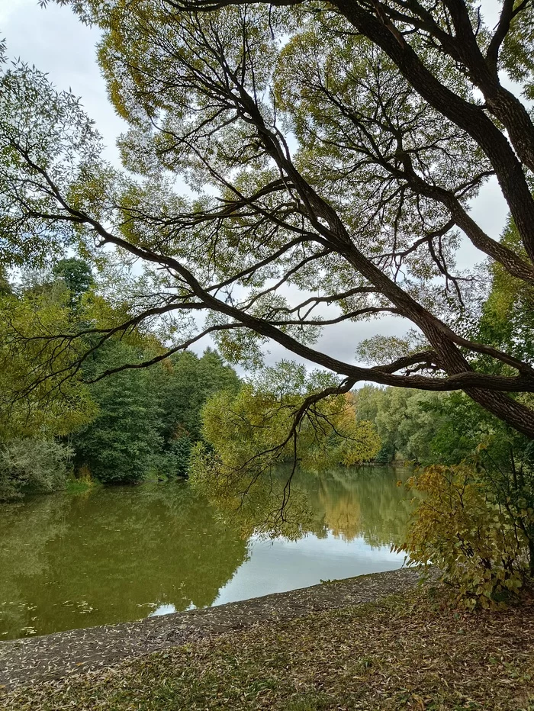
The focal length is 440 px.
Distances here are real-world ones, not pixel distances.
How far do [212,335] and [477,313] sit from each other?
3.78 meters

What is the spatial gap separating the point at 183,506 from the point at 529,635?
14.7 meters

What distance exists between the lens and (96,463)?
71.6 ft

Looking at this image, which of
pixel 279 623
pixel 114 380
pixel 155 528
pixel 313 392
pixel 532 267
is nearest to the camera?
pixel 532 267

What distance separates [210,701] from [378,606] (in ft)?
8.85

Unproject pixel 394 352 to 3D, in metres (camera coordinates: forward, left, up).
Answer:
(6.92, -1.99, 0.05)

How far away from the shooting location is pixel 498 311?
5262mm

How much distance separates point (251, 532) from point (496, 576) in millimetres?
3203

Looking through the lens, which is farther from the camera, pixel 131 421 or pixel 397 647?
pixel 131 421

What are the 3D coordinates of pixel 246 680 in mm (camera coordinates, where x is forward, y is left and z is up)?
(3451, 158, -2539)

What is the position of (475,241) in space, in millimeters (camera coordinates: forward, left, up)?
(4012, -1892, 1034)

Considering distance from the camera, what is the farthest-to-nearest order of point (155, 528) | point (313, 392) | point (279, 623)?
point (155, 528)
point (313, 392)
point (279, 623)

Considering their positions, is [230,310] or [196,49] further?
[196,49]

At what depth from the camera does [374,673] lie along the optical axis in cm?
319

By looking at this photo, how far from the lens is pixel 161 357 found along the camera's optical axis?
4137 mm

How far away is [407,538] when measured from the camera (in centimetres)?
465

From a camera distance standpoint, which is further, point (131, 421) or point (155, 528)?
point (131, 421)

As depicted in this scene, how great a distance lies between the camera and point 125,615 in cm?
670

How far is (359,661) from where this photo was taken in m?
3.43

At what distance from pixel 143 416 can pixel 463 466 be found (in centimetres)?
2154

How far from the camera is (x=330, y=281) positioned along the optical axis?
23.2 ft

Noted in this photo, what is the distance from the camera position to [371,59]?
484cm

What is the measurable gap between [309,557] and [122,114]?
9.01 meters
